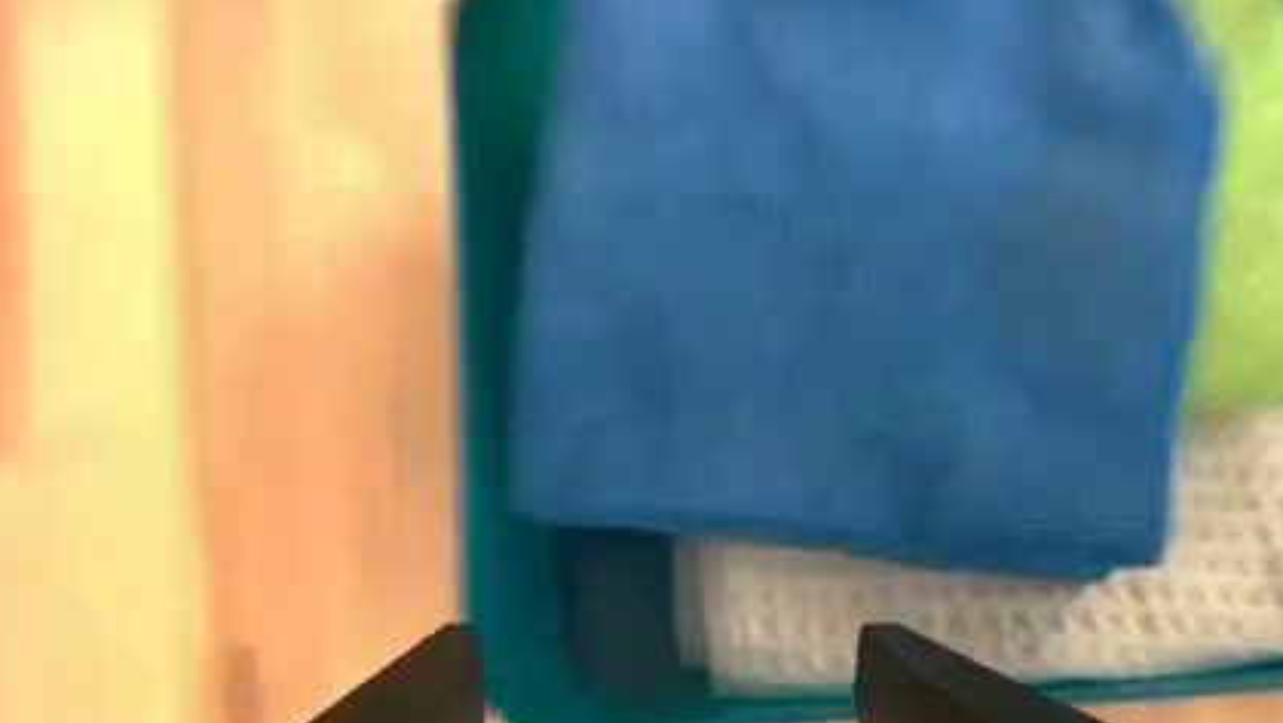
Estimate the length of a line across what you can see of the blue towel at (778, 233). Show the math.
Actual span ≈ 13.8 cm
Endpoints: (533, 206), (1197, 280)
Span in pixels = √((1197 − 533)² + (280 − 206)²) = 668 px
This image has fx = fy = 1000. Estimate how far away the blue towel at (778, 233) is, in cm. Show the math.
Depth = focal length × actual span / span in pixels = 1000 × 13.8 / 668 = 20.7 cm
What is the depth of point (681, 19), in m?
0.222
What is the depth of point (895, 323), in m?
0.211
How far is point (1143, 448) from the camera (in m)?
0.199
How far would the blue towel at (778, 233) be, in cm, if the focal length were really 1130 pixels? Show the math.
Depth = focal length × actual span / span in pixels = 1130 × 13.8 / 668 = 23.3 cm
